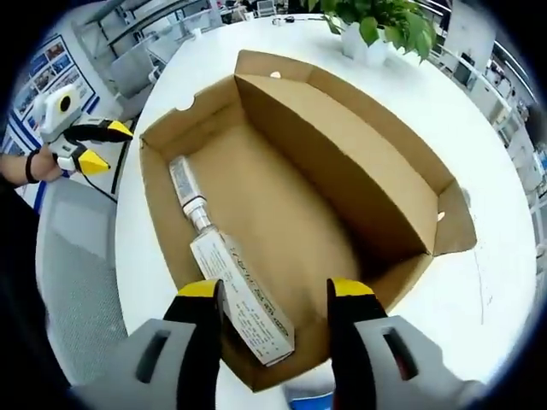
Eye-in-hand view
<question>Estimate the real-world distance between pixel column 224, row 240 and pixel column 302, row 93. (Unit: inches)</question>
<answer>7.9in</answer>
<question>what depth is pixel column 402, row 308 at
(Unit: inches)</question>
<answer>5.5in</answer>
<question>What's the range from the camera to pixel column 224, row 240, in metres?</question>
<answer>0.145m</answer>
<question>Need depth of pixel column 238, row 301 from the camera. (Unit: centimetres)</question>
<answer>11.5cm</answer>
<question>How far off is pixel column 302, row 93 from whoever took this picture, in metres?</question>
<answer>0.204m</answer>
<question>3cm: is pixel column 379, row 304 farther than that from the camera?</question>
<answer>yes</answer>
